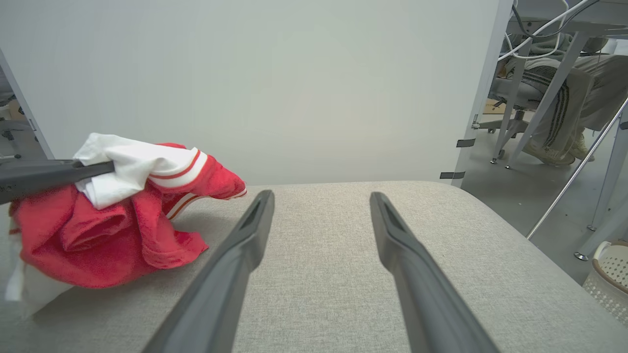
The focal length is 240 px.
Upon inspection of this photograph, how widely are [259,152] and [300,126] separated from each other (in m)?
0.135

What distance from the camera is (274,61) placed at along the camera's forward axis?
54.3 cm

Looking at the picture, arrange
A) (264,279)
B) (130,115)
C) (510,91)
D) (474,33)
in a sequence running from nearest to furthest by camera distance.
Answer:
(264,279) → (474,33) → (130,115) → (510,91)

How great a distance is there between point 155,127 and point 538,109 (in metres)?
1.587

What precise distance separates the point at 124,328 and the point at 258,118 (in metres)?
0.491

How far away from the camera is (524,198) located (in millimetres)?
1095

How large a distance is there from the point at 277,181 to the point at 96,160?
1.629ft

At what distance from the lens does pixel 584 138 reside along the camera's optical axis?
4.058ft

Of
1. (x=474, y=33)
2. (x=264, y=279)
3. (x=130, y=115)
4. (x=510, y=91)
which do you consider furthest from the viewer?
(x=510, y=91)

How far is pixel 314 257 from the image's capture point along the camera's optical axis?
28.7 centimetres

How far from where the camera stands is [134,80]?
0.578 meters

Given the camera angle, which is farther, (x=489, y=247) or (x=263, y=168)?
(x=263, y=168)

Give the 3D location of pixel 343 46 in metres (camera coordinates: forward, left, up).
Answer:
(0.523, -0.065, 0.286)

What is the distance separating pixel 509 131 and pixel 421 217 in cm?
149.7

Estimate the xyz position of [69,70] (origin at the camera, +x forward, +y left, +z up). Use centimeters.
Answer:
(57.3, 61.6, 26.9)

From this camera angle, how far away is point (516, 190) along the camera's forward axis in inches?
45.68

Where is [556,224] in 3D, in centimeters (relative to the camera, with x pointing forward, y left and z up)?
(93.9, -98.6, -19.4)

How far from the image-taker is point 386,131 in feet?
1.990

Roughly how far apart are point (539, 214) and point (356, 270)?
114.9cm

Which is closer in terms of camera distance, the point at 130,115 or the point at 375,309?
the point at 375,309

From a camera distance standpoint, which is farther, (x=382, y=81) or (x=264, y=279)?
(x=382, y=81)

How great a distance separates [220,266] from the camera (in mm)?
69

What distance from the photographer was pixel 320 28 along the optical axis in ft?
1.666
